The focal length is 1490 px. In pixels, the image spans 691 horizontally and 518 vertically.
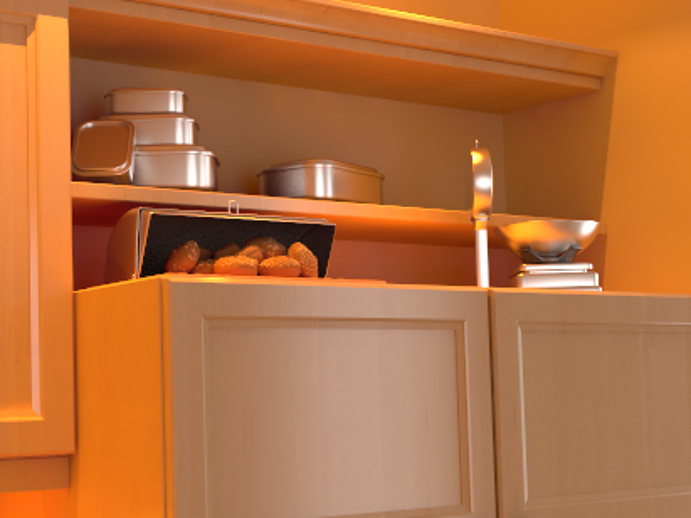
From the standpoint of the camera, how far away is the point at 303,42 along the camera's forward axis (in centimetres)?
262

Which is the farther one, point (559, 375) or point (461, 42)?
point (461, 42)

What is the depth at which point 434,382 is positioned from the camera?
7.67 feet

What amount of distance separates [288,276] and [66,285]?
0.33 meters

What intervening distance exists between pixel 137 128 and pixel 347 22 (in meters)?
0.42

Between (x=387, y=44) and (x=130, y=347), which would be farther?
(x=387, y=44)

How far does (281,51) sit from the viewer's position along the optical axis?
2.67 m

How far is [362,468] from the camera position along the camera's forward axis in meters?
2.24

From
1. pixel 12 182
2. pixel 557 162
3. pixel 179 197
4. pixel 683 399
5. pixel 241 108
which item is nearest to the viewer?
pixel 12 182

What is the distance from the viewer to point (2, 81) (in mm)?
2246

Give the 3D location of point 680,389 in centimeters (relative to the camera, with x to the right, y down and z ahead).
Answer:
(61, 24, 268)

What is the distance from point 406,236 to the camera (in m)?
2.96

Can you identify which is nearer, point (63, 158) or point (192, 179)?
point (63, 158)

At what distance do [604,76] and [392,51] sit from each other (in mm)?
546

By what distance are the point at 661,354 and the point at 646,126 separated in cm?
52

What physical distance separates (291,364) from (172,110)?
0.60m

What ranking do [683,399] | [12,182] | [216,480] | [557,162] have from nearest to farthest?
1. [216,480]
2. [12,182]
3. [683,399]
4. [557,162]

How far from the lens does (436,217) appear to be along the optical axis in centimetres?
276

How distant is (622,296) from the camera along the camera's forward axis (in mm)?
2600

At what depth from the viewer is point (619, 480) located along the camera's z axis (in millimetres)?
2565

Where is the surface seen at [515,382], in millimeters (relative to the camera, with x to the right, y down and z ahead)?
(278, 202, 2427)

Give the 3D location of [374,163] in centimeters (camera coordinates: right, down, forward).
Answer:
(6, -19, 307)

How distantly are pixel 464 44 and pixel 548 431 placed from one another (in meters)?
0.78
